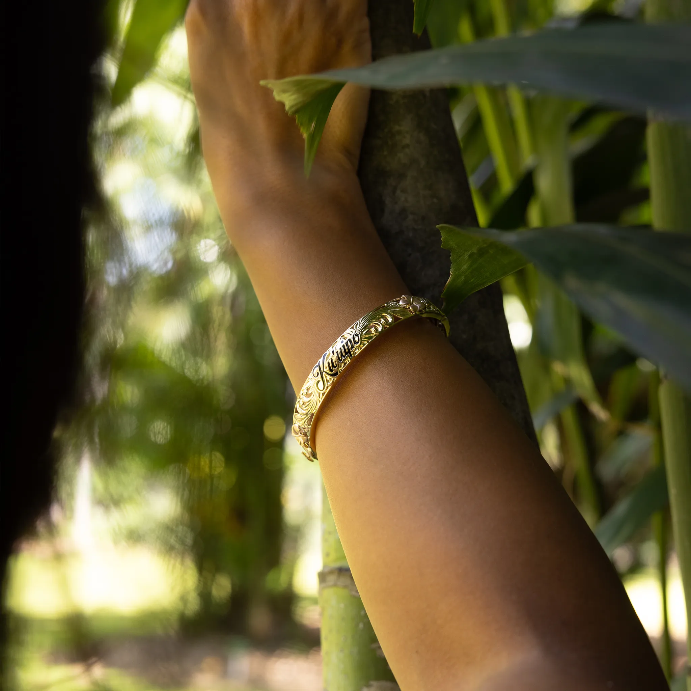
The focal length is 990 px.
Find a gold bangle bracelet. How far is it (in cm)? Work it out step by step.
Location: (349, 353)
Endpoints: (292, 432), (412, 296)
Apparent size = sqrt((412 - 292)**2 + (432 - 296)**2) = 181 px
True size ~ 6.2 cm
Distance from the camera = focal length * true size / apparent size = 990 * 6.2 / 181 = 33.9 cm
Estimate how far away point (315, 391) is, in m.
0.341
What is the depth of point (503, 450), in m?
0.304
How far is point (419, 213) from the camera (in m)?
0.394
